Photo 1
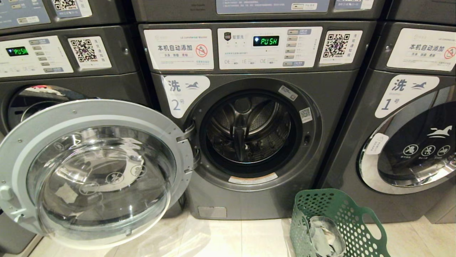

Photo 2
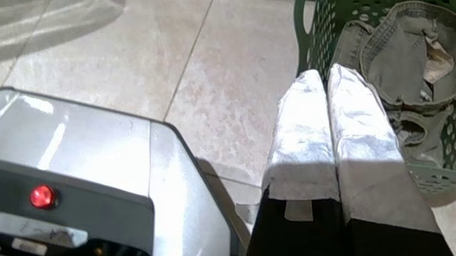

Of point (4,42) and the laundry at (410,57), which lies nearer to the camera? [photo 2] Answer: the laundry at (410,57)
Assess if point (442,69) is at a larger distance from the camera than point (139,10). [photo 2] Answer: no
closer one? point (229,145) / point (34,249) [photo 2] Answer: point (34,249)
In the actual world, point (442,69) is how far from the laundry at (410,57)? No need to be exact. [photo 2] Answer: 7 cm
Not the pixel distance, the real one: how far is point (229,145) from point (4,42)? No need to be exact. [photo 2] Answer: 54 cm
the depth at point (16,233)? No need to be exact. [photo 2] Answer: 55 cm
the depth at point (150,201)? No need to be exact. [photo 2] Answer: 54 cm
